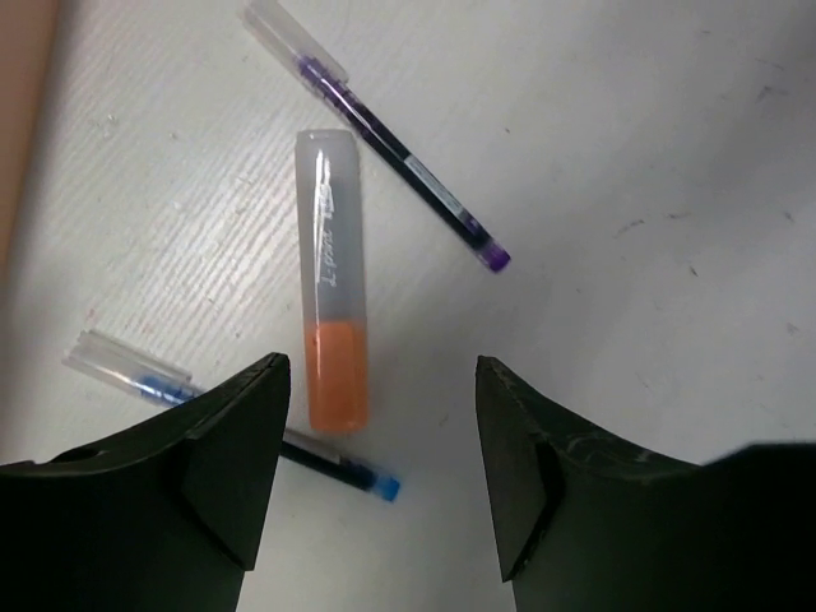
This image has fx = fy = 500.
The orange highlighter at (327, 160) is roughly 1.0in across.
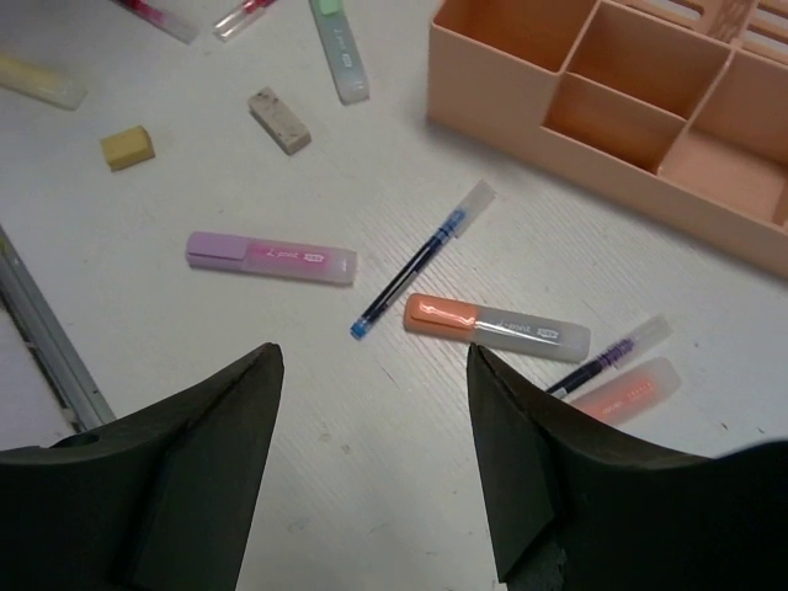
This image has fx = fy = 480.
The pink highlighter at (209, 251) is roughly 0.9in across.
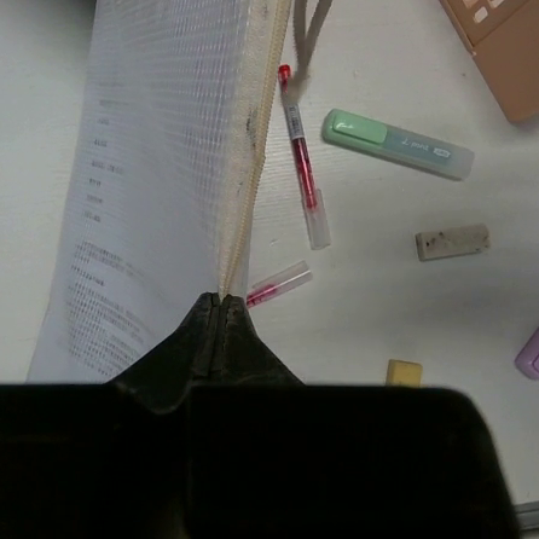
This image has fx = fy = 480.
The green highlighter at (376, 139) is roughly 0.9in across.
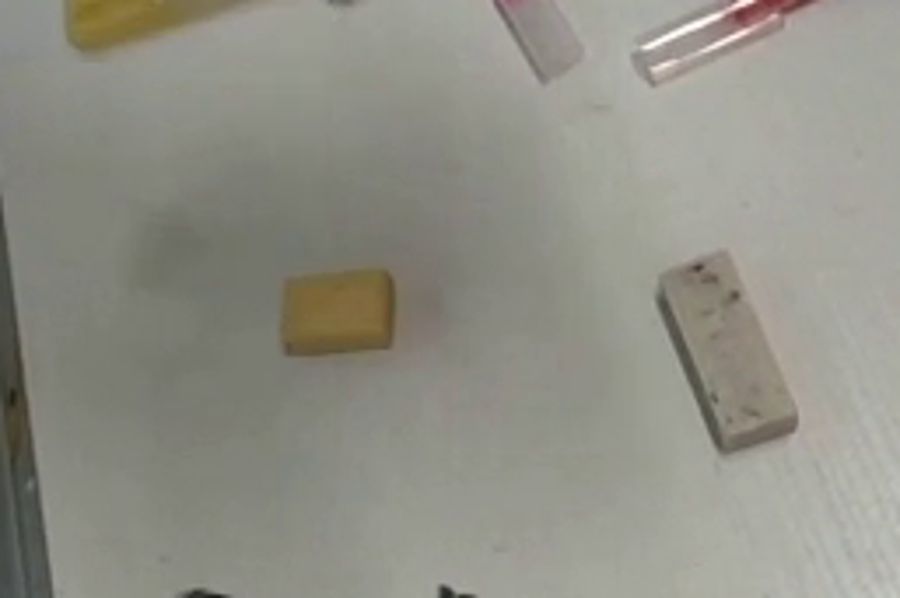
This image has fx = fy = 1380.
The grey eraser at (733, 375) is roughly 0.9in across.
